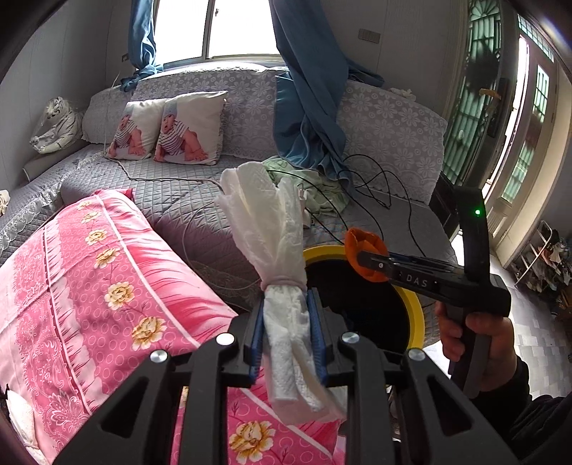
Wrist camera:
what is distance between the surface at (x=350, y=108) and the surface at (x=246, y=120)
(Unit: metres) about 0.492 m
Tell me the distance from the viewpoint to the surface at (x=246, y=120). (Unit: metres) about 0.936 m
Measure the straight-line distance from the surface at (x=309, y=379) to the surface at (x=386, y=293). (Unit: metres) about 0.362 m
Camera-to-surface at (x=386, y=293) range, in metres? about 0.392 m
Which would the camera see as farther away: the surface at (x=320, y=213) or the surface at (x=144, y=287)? the surface at (x=320, y=213)
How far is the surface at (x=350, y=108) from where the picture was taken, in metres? about 0.818 m
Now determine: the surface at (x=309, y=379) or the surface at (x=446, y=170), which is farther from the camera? the surface at (x=446, y=170)
